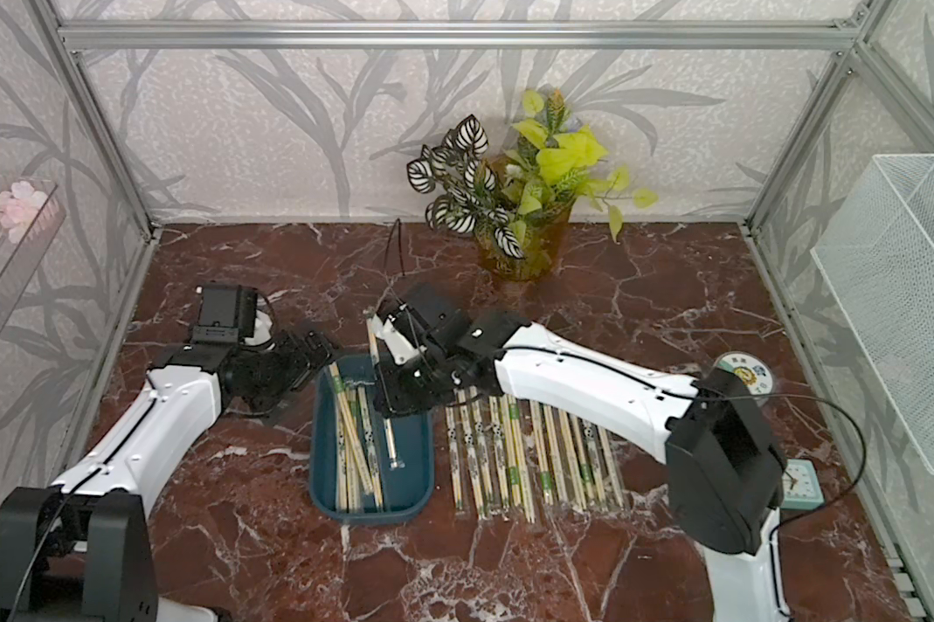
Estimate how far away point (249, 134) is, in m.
1.124
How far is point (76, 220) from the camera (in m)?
1.057
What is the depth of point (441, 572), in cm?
82.9
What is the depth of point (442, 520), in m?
0.874
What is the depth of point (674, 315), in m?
1.093
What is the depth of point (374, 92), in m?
1.062
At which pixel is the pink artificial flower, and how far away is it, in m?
(10, 213), 0.779 m
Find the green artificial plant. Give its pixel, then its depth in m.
(547, 163), 0.978 m
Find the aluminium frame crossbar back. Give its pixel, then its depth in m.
(79, 37), 0.944 m
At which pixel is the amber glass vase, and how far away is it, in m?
(541, 236), 1.183 m
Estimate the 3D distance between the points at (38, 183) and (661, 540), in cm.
91.9
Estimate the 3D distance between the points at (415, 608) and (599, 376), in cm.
44.0
